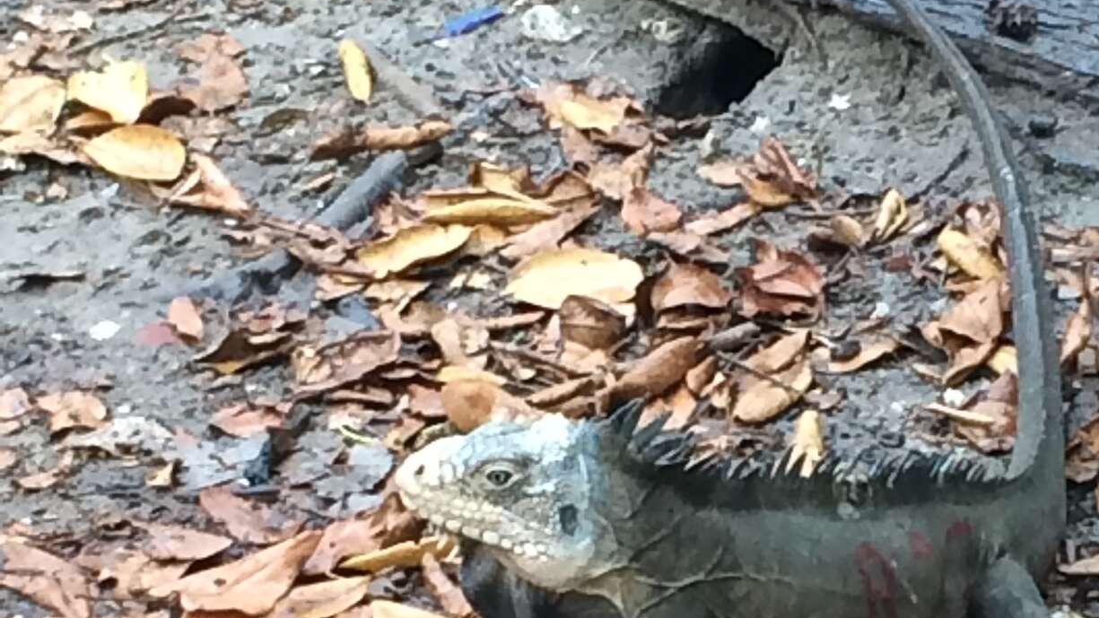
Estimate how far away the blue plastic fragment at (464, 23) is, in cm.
568.4
